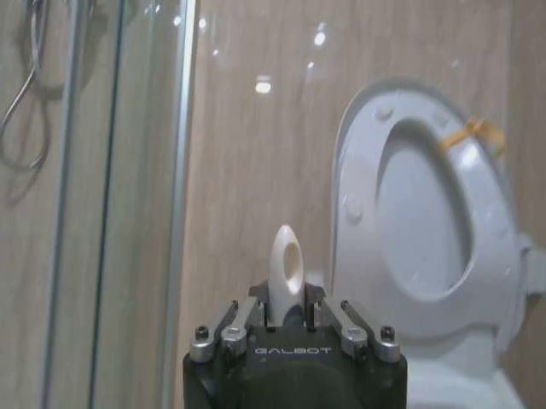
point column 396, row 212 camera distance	25.2 in.
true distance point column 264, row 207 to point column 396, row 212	14.9 in.
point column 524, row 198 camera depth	33.0 in.
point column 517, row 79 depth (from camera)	35.1 in.
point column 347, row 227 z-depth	22.0 in.
